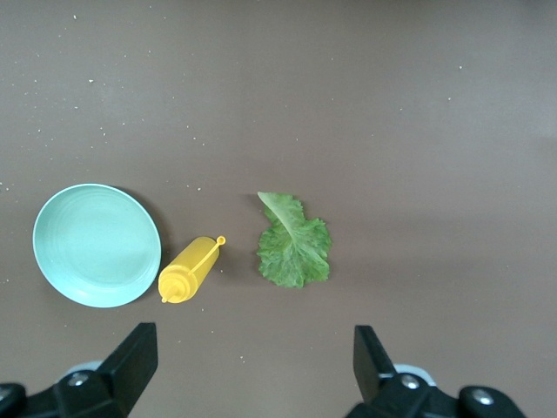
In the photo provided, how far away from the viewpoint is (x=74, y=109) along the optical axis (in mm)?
501

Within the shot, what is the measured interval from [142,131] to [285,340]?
1.342 ft

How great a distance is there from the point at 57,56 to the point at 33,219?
25.5cm

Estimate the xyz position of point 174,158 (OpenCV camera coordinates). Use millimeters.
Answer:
(-162, -80, 514)

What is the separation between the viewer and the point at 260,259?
0.543m

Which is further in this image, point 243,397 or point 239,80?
point 243,397

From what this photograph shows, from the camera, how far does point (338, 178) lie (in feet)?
1.700

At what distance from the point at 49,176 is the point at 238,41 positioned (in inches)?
14.05

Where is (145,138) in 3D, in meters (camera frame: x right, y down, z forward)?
(-0.205, -0.109, 0.509)

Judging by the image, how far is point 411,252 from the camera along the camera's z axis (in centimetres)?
53.8

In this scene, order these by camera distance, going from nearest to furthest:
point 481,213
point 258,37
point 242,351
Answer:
1. point 258,37
2. point 481,213
3. point 242,351

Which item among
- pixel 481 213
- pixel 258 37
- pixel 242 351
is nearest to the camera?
pixel 258 37

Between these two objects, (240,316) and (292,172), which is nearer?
(292,172)

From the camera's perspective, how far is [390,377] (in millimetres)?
110

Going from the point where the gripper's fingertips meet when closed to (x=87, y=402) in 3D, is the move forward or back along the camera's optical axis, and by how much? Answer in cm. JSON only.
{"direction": "back", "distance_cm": 7.0}

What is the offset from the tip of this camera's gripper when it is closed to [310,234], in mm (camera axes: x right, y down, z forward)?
(57, -22, 361)

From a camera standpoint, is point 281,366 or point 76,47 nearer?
point 76,47

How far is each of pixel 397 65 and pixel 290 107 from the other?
0.167 meters

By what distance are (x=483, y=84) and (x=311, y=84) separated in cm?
25.4

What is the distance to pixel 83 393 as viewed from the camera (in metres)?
0.099

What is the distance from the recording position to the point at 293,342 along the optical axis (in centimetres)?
56.9

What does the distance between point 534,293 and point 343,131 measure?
1.361ft

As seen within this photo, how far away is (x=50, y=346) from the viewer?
574 mm

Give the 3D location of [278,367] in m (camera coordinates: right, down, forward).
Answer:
(-0.003, 0.271, 0.578)

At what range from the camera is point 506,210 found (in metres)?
0.524

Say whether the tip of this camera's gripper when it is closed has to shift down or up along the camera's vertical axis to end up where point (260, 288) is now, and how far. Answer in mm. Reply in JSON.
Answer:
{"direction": "down", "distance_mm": 68}

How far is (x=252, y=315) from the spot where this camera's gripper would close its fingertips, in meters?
0.415
